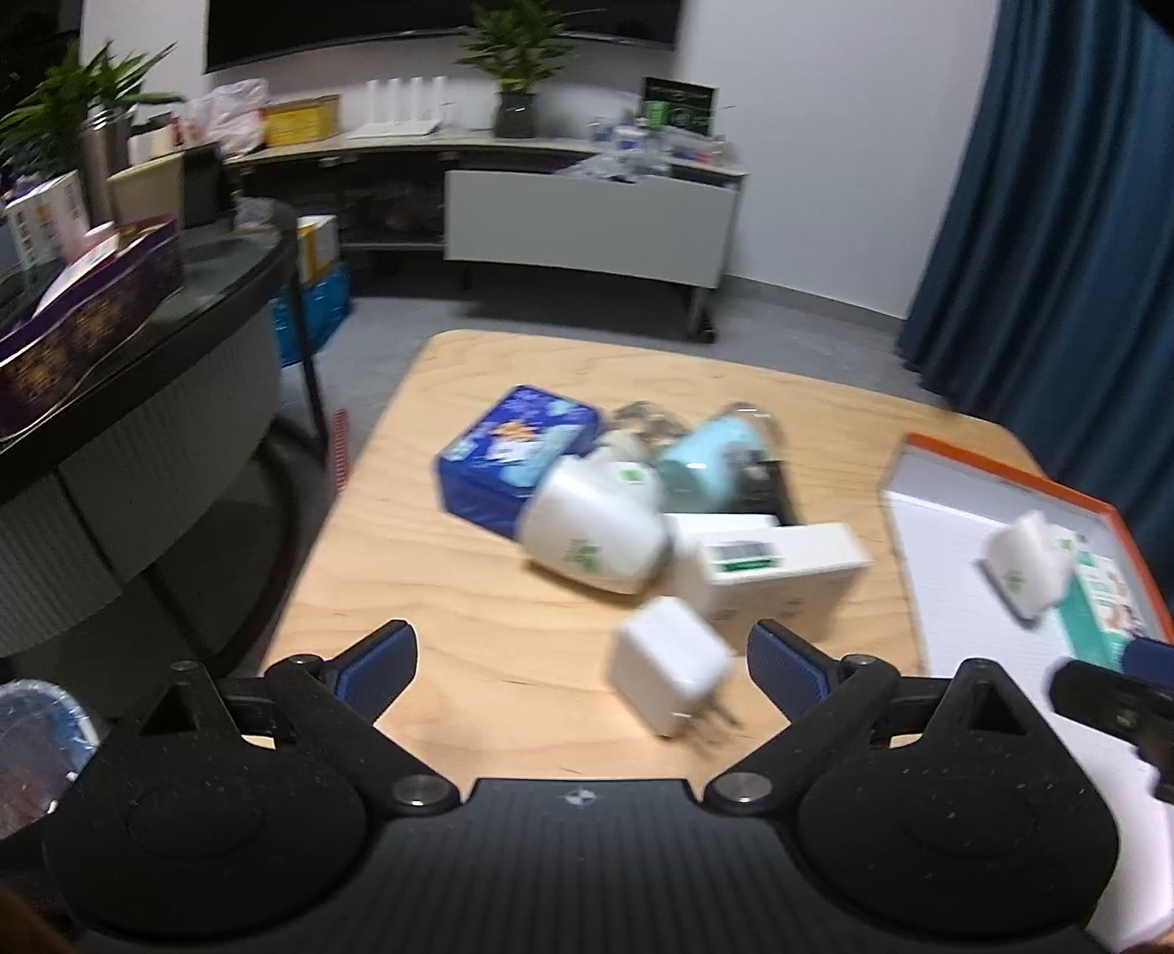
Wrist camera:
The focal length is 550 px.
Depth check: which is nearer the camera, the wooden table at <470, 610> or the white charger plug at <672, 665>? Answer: white charger plug
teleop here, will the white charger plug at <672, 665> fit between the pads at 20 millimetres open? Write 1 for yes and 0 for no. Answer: 0
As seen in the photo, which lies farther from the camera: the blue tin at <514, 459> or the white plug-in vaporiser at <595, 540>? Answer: blue tin
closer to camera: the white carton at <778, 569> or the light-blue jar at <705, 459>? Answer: white carton
